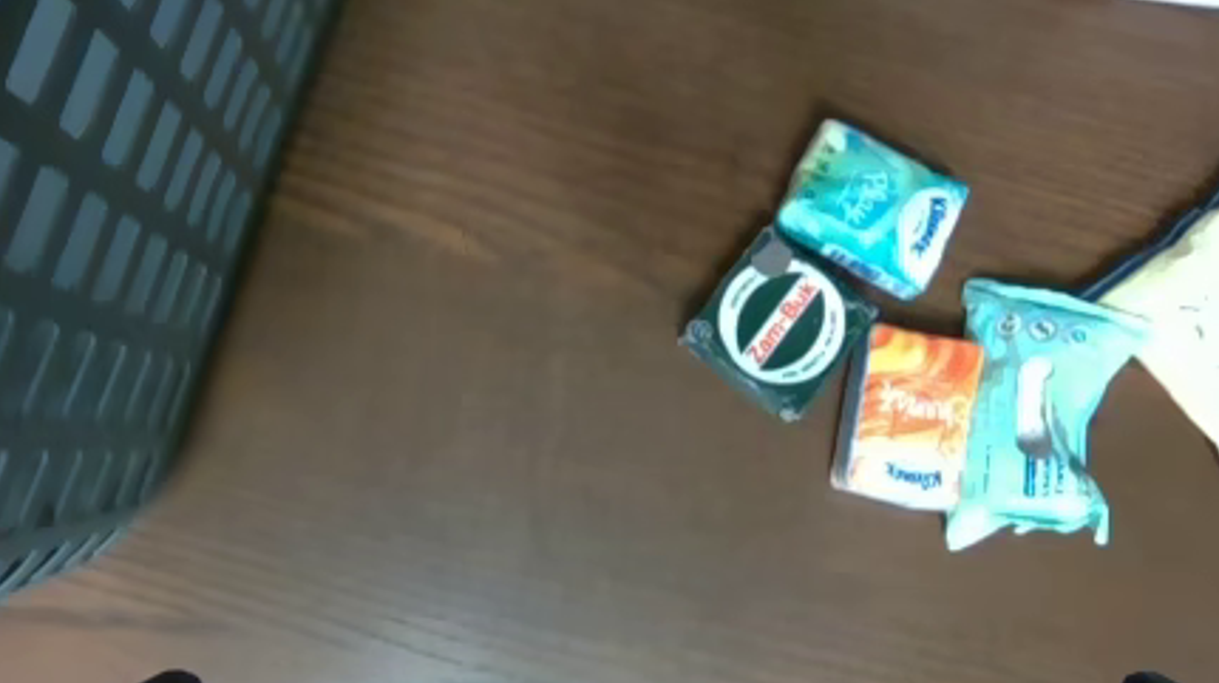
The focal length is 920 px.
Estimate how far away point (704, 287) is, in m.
0.43
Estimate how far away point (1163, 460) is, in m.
0.44
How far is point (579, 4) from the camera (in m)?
0.43
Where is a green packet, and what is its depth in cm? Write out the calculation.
Location: (778, 330)
Edges: (734, 385), (824, 269)
Apparent size = √((824 - 734)² + (385 - 269)²) = 147 px
Real size ≈ 6.5 cm
Distance = focal length · real size / apparent size = 920 · 6.5 / 147 = 40.7 cm
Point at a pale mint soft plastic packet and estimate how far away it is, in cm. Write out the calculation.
Location: (1055, 341)
Edges: (1036, 529), (1056, 292)
Apparent size = √((1056 - 1036)² + (529 - 292)²) = 238 px
Real size ≈ 10.6 cm
Distance = focal length · real size / apparent size = 920 · 10.6 / 238 = 41.0 cm
